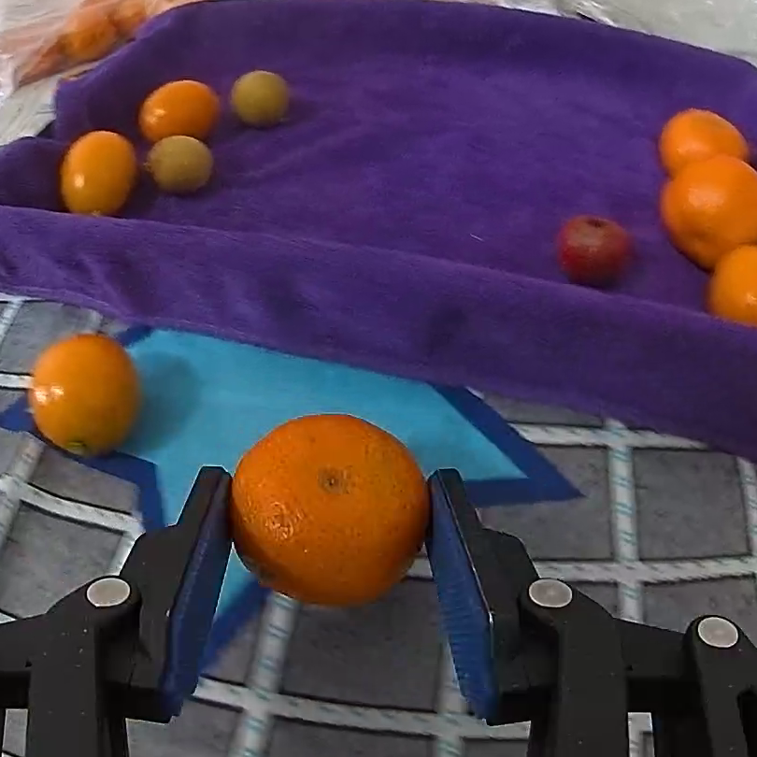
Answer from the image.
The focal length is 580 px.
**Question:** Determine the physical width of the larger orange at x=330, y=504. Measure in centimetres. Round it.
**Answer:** 4 centimetres

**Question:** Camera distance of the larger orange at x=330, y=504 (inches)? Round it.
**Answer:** 4 inches

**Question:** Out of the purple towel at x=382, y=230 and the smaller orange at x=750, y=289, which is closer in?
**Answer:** the smaller orange

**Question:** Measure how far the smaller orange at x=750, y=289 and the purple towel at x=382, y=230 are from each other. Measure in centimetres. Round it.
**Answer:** 12 centimetres

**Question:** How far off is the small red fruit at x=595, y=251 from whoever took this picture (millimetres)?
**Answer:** 163 millimetres

